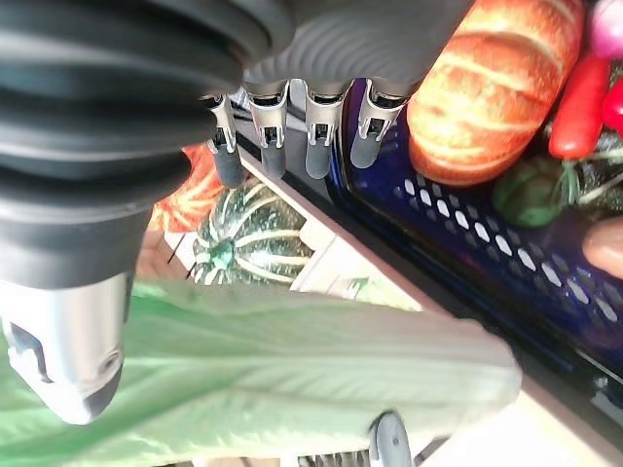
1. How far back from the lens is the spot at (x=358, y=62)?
78 millimeters.
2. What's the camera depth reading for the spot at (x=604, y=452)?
243 millimeters.
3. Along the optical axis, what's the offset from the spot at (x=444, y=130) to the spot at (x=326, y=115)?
-191 millimeters.
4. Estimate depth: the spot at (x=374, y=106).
128 millimeters.
